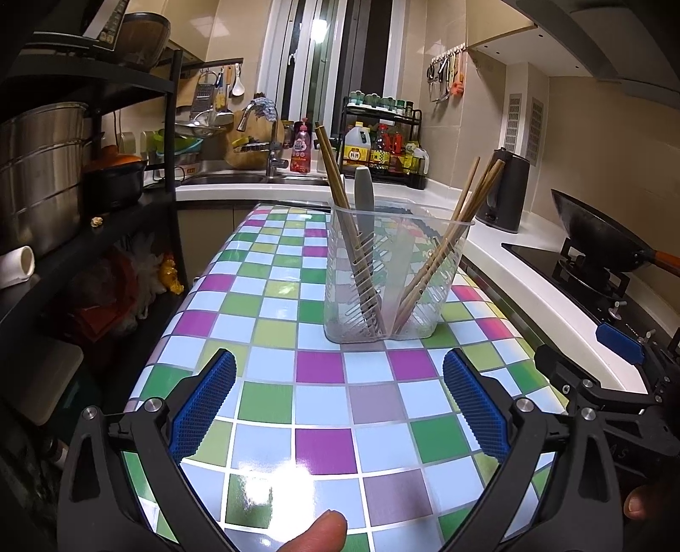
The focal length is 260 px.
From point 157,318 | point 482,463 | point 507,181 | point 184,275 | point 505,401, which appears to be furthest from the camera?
point 184,275

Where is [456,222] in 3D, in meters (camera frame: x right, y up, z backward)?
(0.116, 0.054, -0.241)

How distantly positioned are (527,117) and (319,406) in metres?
1.159

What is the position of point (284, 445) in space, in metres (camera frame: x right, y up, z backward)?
(-0.044, -0.134, -0.173)

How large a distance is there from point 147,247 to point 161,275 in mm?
117

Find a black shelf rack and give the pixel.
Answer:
[85,212]

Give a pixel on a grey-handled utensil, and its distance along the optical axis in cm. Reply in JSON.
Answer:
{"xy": [364, 187], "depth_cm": 21.8}

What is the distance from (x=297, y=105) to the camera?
1.199 m

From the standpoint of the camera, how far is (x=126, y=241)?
680mm

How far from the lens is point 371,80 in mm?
1158

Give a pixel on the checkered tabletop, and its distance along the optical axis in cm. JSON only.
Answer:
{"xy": [319, 404], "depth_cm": 21.5}

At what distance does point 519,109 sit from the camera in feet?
2.306

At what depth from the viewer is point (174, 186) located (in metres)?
0.692

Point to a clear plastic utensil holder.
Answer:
(393, 276)

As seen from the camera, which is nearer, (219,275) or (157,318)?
(219,275)

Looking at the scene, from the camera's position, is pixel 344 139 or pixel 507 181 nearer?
pixel 507 181

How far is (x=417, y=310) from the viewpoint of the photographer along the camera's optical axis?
292 millimetres

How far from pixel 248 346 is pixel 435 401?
202 mm

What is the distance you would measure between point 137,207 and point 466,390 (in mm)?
794

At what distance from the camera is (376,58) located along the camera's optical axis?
1.086 meters

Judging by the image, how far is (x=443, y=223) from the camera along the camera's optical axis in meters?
0.239
